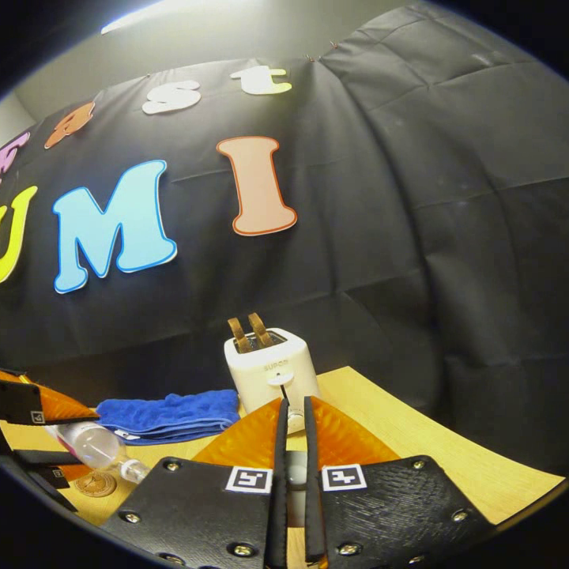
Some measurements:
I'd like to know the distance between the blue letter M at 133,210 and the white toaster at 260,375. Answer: They're about 500 mm apart.
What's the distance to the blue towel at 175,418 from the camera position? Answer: Around 386 mm.
